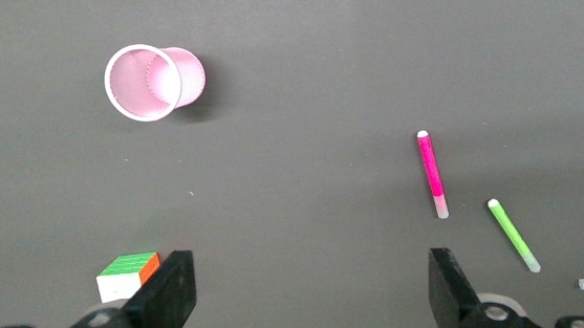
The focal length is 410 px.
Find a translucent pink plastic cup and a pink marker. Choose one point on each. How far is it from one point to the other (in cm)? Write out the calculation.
Translucent pink plastic cup: pixel (150, 81), depth ≈ 54.7 cm
Pink marker: pixel (423, 136), depth ≈ 56.7 cm
Difference in the image plane ≈ 38.0 cm
Depth difference = 56.7 - 54.7 = 2.0 cm
Straight-line distance = sqrt(difference in the image plane^2 + depth difference^2) = sqrt(38.0^2 + 2.0^2) = 38.1 cm
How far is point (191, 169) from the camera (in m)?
0.593
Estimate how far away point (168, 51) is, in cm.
50.7
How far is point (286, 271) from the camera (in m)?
0.620
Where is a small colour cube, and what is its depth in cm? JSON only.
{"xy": [124, 276], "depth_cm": 56.3}
